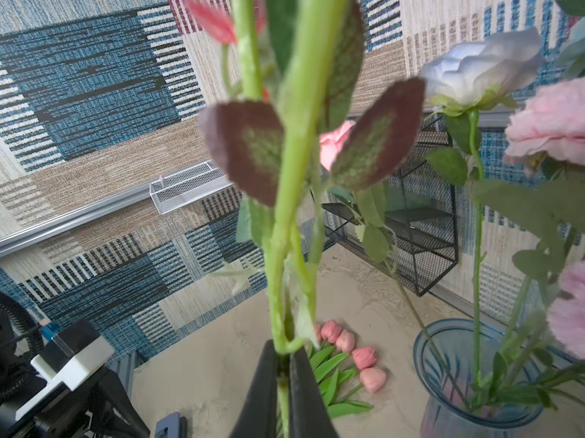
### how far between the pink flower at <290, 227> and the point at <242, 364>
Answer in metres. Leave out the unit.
0.606

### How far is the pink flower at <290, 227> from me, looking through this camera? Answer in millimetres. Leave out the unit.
72

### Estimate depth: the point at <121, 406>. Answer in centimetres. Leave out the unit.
27.3

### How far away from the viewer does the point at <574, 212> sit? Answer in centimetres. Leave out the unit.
16.0

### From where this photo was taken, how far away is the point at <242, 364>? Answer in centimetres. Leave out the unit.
57.6

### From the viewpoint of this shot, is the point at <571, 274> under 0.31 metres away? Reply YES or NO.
YES

